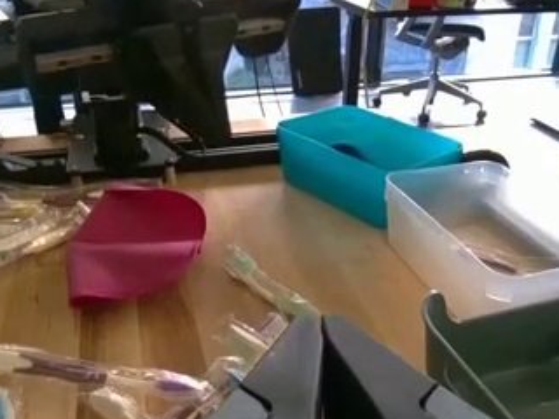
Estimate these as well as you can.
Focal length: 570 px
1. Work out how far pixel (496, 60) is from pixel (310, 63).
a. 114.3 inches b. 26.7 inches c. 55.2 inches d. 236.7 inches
c
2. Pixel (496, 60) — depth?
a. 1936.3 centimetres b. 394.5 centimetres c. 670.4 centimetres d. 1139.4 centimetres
b
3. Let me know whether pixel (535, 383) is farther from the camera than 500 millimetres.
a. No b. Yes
a
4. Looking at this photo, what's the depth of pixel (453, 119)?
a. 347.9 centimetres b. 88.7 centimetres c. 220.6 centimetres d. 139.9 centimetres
a
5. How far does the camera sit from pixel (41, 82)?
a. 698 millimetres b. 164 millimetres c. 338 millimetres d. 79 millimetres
c
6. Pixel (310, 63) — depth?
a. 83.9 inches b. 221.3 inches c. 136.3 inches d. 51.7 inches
c
